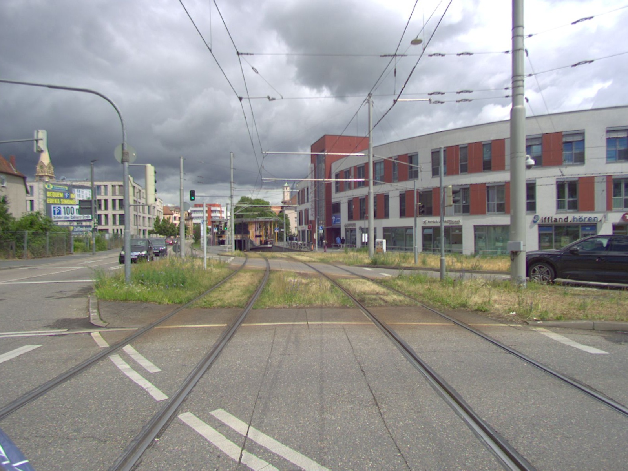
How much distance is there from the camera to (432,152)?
41.5m

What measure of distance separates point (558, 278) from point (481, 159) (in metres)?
28.3

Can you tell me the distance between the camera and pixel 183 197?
25.2 metres

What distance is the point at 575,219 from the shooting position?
34802 millimetres

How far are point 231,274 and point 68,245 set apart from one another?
77.6 ft

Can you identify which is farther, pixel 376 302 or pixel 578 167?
pixel 578 167

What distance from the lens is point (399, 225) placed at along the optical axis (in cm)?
4454

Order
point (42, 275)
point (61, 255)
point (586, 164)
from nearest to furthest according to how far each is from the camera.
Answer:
1. point (42, 275)
2. point (61, 255)
3. point (586, 164)

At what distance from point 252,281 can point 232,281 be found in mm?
1304

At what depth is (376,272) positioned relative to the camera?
68.3 feet

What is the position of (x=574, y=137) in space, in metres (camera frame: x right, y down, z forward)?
(22.54, -8.26, 34.81)

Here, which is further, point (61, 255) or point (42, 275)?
point (61, 255)

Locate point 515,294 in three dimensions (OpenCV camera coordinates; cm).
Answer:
(510, 145, 1016)

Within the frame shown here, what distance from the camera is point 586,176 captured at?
113 ft

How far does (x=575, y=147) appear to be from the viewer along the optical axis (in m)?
34.9

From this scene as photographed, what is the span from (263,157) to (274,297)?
14.3 m

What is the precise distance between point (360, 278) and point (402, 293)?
5.71 m

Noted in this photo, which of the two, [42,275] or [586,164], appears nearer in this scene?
[42,275]

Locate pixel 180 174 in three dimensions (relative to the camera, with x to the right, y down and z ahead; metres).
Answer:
(-8.72, -3.90, 25.25)

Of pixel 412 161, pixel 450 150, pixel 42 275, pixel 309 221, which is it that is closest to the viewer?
pixel 42 275

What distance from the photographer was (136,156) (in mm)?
11144

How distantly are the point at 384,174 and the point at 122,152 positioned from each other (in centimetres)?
3796

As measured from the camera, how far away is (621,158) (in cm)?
3386
